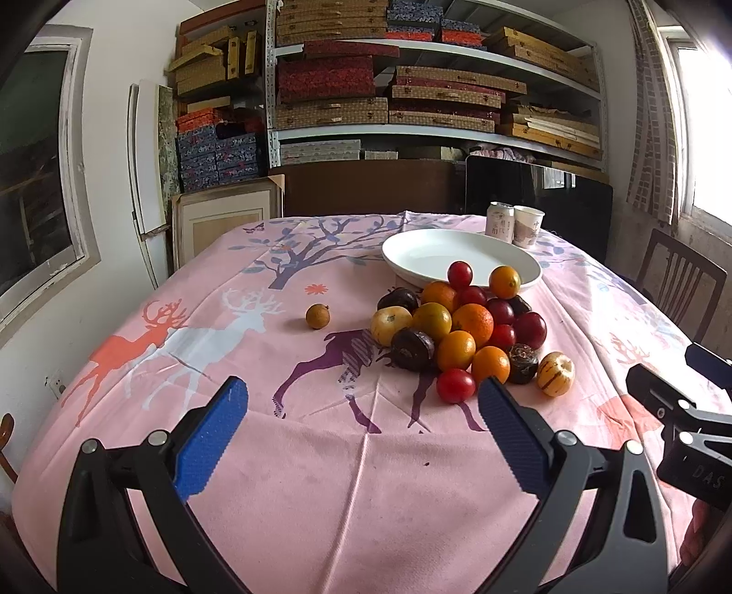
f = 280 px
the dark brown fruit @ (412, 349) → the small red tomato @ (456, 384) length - 0.05 meters
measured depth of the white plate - 0.47 meters
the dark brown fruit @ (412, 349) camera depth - 0.24 meters
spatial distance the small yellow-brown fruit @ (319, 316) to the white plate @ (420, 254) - 0.25 meters
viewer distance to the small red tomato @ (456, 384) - 0.21 meters
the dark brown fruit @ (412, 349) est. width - 0.04 meters
